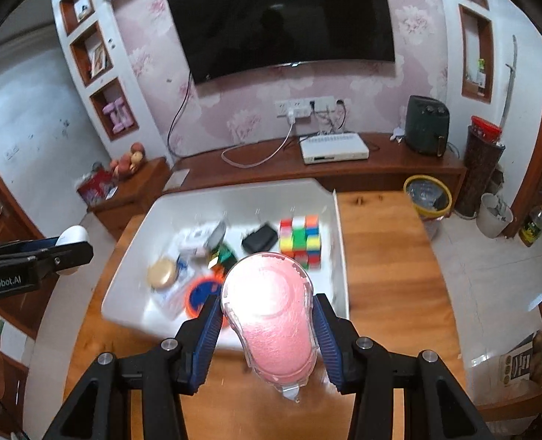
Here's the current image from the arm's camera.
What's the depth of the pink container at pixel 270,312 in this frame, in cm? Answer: 10.3
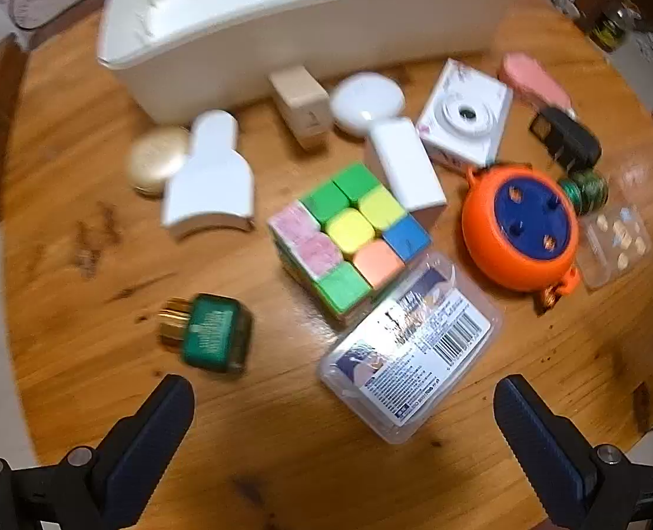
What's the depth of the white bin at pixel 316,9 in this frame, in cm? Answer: 17.4
